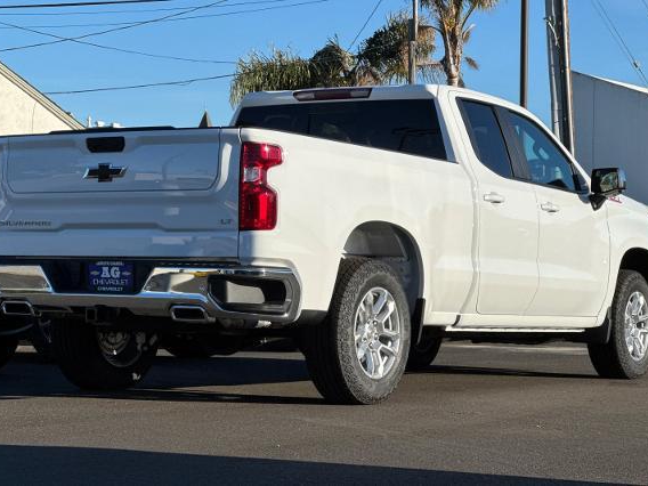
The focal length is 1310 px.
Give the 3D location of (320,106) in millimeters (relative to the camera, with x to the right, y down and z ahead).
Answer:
(-29, -983, 9484)

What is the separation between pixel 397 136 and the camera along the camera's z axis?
9.19m

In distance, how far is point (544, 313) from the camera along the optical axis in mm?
9555

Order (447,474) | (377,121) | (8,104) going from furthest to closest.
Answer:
(8,104) > (377,121) > (447,474)

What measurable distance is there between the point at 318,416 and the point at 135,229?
1474 mm

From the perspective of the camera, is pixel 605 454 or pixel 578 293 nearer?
pixel 605 454

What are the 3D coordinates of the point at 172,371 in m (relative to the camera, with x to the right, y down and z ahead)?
(-1.19, 1.01, 10.38)

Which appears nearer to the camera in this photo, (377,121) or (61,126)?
(377,121)

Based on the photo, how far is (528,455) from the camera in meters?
6.20

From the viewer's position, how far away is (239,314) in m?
7.15

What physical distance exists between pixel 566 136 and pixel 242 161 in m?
16.5

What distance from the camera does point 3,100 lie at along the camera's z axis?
39763mm

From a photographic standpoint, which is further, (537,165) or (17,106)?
(17,106)

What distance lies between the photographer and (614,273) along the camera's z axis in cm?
1031

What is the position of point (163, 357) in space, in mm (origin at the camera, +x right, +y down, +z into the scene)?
(-1441, 1031, 11813)

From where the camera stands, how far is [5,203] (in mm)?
7877

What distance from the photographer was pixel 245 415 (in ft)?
24.3

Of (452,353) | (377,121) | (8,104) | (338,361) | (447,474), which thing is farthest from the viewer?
(8,104)

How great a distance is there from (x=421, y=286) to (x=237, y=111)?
2415mm

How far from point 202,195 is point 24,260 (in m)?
1.29

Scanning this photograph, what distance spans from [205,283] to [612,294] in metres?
4.30

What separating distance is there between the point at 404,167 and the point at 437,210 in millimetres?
456

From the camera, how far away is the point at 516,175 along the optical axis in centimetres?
935
